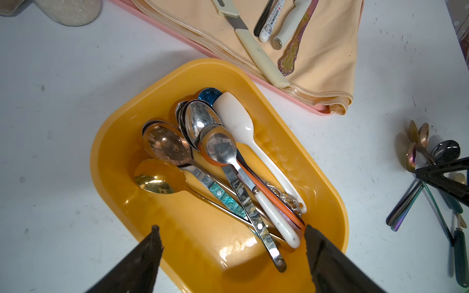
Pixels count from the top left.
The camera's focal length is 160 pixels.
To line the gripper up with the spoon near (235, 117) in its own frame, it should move 3 millimeters to the right and 24 millimeters up.
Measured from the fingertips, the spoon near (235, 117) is 132 millimeters away.
